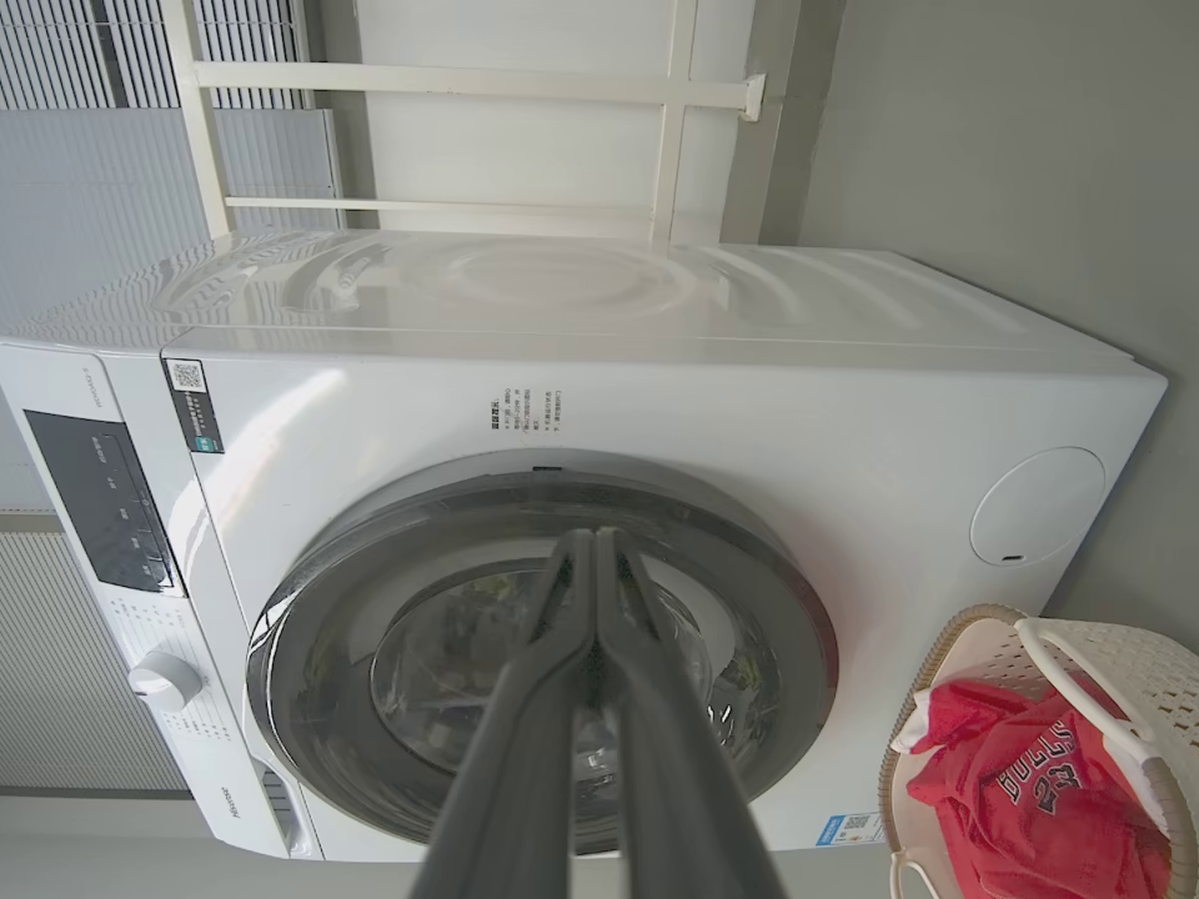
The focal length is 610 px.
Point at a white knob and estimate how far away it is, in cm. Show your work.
Position in the image: (162, 678)
Opposite edges: (142, 660), (186, 703)
Apparent size = √((186 − 142)² + (703 − 660)²) = 62 px
True size ≈ 5.0 cm
Depth = focal length × true size ÷ apparent size = 610 × 5.0 ÷ 62 = 49.2 cm
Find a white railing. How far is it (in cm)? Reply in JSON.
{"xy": [668, 91], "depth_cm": 91.7}
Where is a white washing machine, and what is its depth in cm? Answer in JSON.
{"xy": [335, 413], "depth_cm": 37.5}
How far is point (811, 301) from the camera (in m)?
0.490
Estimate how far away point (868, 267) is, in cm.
60.9
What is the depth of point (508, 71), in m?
0.901
